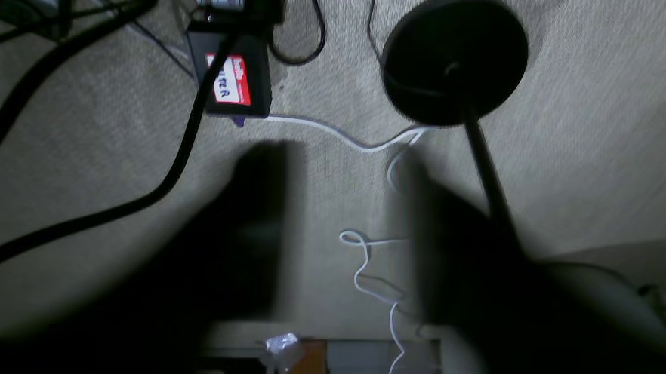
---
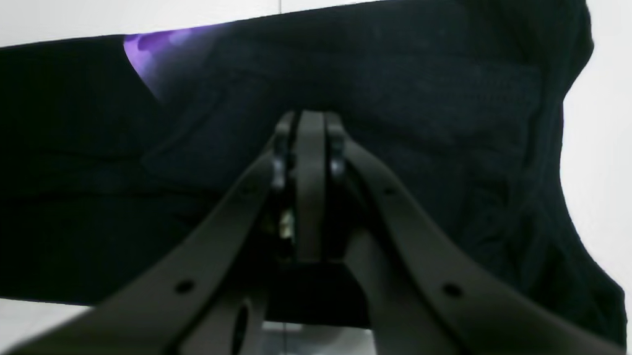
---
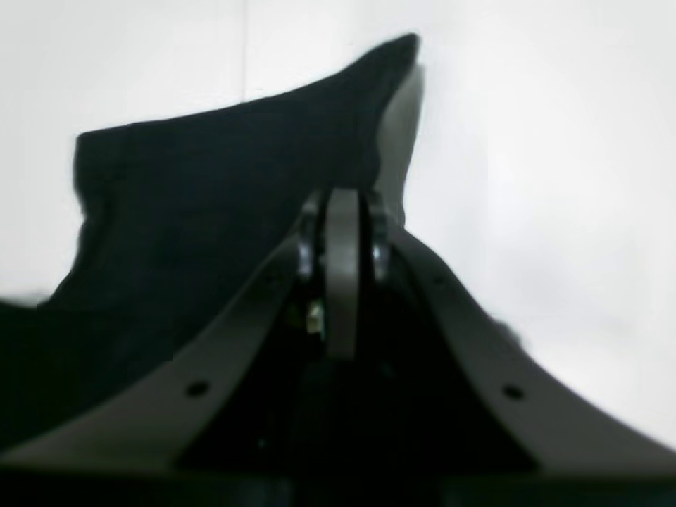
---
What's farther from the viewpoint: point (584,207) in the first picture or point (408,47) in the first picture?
point (584,207) in the first picture
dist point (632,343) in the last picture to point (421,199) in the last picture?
approx. 12.2 centimeters
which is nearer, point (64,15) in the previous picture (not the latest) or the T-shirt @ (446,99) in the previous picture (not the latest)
the T-shirt @ (446,99) in the previous picture (not the latest)
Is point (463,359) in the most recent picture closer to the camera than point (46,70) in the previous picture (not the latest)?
yes
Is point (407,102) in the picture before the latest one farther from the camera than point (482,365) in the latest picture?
yes
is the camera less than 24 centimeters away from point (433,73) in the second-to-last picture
yes
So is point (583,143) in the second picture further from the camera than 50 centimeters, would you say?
no
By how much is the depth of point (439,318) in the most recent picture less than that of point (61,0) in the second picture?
13.5 centimeters
